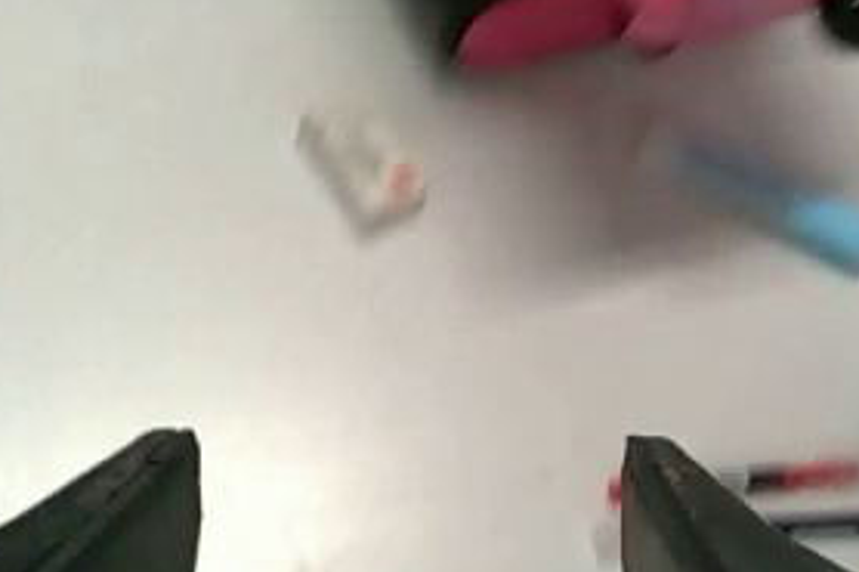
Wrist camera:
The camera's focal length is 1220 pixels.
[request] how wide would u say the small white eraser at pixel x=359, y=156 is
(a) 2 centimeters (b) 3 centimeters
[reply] b
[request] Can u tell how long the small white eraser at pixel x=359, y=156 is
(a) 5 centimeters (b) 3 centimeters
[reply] a
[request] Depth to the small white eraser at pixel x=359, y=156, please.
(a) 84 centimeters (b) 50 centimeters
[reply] b
